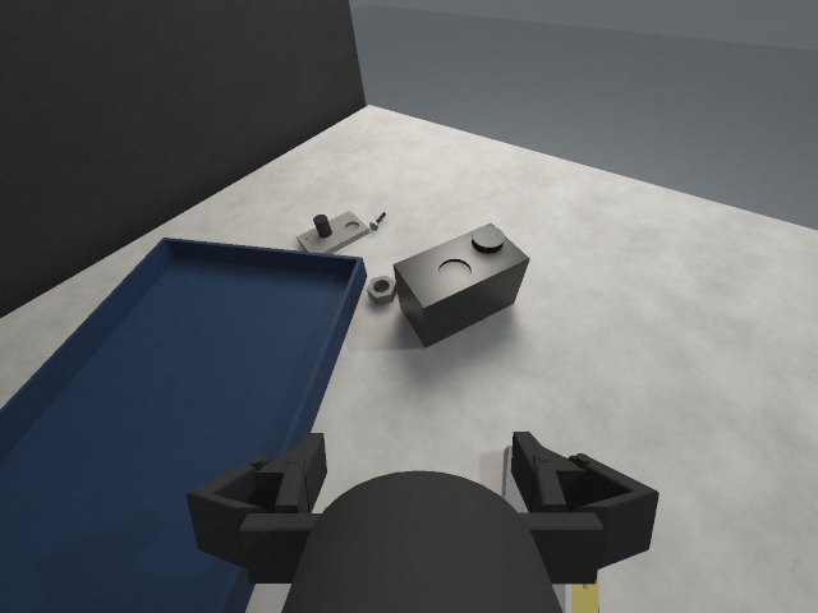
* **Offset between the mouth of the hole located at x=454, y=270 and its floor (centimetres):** 0.4
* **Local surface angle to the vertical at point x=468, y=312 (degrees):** 0
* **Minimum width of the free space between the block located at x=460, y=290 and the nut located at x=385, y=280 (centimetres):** 1.2
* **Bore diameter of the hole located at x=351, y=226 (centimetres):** 2.2
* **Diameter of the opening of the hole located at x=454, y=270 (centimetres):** 3.2
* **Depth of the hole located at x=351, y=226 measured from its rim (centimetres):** 0.5
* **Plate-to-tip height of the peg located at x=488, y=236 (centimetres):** 0.9
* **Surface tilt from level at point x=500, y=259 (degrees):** 1
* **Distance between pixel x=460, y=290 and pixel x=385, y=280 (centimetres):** 12.4
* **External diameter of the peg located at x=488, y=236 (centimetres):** 3.2
